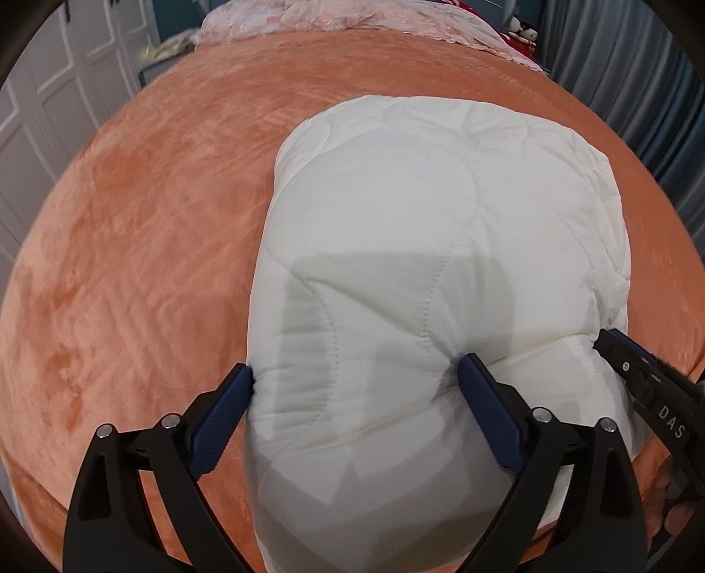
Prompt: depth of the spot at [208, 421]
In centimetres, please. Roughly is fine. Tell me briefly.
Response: About 7 cm from the camera.

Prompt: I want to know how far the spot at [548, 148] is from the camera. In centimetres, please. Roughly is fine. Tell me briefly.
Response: Close to 12 cm.

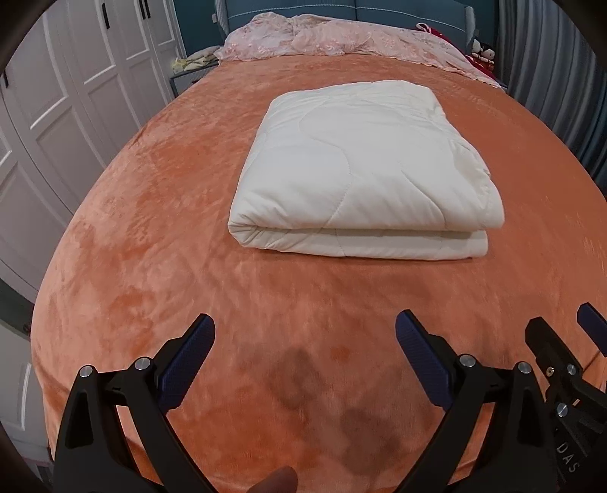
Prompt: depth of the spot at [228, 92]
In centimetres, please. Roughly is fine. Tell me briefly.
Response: About 58 cm from the camera.

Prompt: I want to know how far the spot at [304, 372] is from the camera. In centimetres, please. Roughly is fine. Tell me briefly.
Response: Close to 17 cm.

